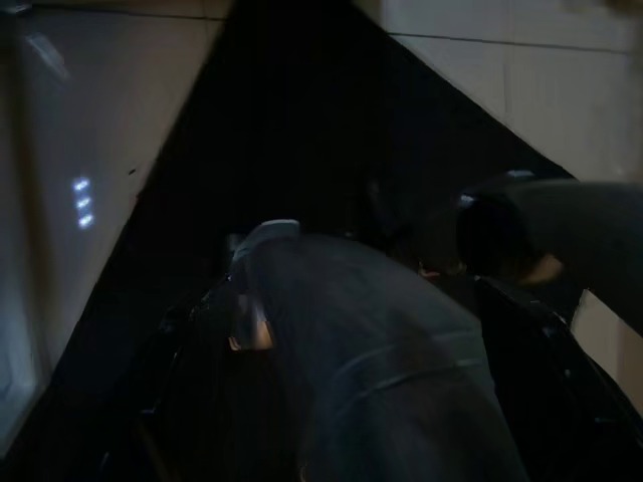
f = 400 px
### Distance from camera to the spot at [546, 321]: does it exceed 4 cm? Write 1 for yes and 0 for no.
1

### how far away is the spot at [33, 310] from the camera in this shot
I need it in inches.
I'd estimate 19.2 in.

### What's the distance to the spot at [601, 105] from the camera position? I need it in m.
0.907 m or so.

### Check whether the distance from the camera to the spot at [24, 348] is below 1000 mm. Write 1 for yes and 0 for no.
1

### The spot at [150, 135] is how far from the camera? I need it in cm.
Close to 54.5 cm.

